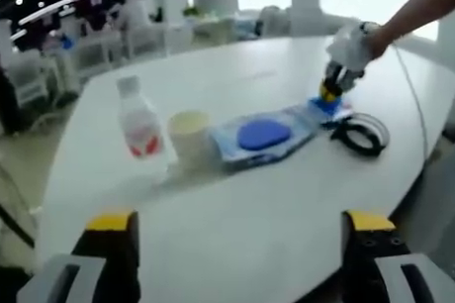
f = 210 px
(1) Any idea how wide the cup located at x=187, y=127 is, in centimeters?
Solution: 5.8
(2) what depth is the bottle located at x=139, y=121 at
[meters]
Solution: 0.258
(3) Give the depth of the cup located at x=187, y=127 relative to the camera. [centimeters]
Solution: 31.6
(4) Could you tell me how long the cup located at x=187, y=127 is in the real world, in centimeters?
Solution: 10.0
